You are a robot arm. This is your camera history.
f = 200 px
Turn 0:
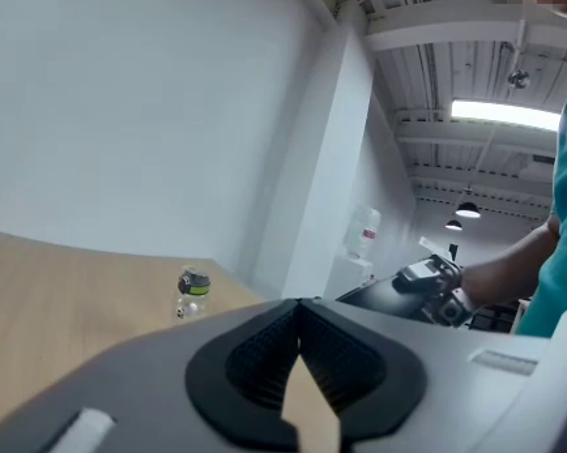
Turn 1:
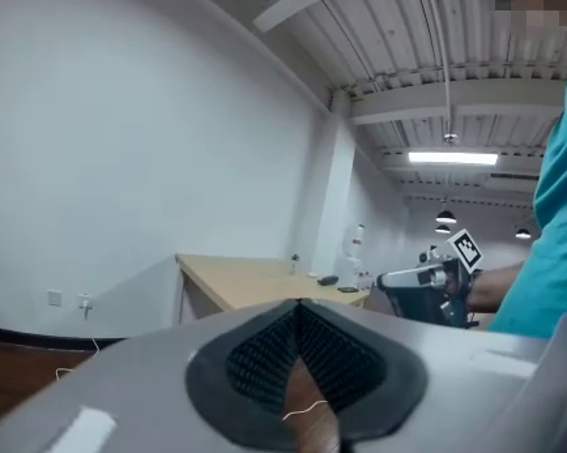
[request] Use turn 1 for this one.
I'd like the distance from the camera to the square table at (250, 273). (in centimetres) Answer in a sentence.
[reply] From the look of it, the square table at (250, 273) is 123.5 centimetres from the camera.
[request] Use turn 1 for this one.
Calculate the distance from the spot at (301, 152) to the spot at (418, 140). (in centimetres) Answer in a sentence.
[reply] The distance from the spot at (301, 152) to the spot at (418, 140) is 217.0 centimetres.
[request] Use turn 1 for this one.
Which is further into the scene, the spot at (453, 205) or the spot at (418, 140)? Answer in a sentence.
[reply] Given the spot at (453, 205) and the spot at (418, 140), the farther one from the lens is the spot at (453, 205).
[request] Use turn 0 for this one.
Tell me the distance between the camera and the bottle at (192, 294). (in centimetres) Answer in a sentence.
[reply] The bottle at (192, 294) appears at a camera distance of 31.2 centimetres.
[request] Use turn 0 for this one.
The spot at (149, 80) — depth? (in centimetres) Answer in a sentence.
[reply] The spot at (149, 80) lies at roughly 51.9 centimetres from the camera.
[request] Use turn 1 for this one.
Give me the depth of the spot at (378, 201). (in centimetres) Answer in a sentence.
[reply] The camera is separated from the spot at (378, 201) by 369.5 centimetres.
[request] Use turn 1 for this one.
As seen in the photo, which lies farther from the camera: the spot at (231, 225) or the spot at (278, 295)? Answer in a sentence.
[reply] Measured from the camera, the farther of the spot at (231, 225) and the spot at (278, 295) is the spot at (231, 225).
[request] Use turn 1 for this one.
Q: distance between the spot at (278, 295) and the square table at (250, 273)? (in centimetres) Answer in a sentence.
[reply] The real-world distance between the spot at (278, 295) and the square table at (250, 273) is approximately 33.2 centimetres.
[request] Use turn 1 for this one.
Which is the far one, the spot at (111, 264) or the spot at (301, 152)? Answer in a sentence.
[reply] Measured from the camera, the farther of the spot at (111, 264) and the spot at (301, 152) is the spot at (301, 152).
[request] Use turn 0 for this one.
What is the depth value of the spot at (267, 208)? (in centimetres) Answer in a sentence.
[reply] The camera is separated from the spot at (267, 208) by 111.3 centimetres.
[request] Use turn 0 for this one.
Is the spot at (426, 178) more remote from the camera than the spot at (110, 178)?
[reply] Yes
